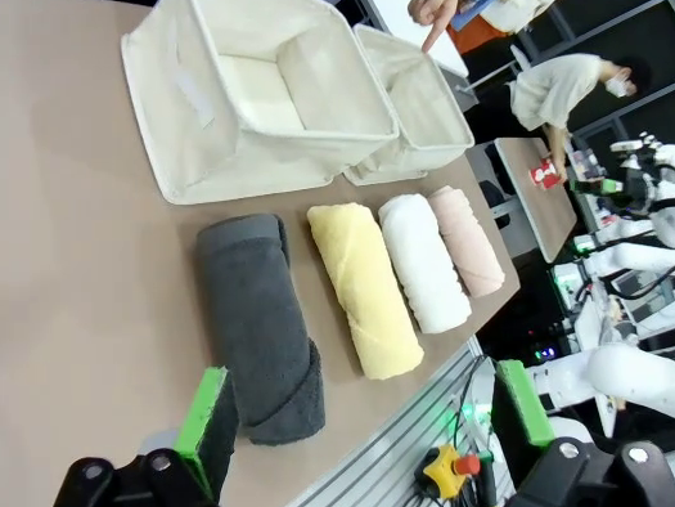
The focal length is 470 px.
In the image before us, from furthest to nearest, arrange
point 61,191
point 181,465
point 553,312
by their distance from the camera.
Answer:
point 553,312
point 61,191
point 181,465

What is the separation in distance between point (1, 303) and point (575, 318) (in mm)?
2195

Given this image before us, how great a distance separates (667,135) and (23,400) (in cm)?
470.9

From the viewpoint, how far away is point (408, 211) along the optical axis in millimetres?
670

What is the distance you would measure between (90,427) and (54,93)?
30.6cm

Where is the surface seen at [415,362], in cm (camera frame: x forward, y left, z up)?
(53.0, -9.1, -12.7)

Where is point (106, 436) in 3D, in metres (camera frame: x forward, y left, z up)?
(0.314, 0.181, -0.142)

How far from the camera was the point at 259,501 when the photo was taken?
389 millimetres

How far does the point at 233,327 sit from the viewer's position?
39.2cm

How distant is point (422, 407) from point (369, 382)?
14.34 inches

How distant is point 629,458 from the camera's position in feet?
0.276

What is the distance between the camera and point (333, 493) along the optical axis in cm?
63.7

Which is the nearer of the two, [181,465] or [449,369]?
[181,465]

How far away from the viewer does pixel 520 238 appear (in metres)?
2.133

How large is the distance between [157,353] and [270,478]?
161mm

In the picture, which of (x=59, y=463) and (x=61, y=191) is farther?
(x=61, y=191)

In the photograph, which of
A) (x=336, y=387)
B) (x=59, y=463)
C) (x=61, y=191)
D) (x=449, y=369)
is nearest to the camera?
(x=59, y=463)

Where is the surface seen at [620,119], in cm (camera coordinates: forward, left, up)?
(367.7, -263.4, 125.7)

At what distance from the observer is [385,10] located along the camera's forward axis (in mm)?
1145

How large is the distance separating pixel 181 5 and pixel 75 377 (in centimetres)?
34.9

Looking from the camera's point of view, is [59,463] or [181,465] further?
[59,463]

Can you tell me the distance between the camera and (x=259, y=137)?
0.384 meters

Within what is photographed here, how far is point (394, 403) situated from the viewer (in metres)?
0.584
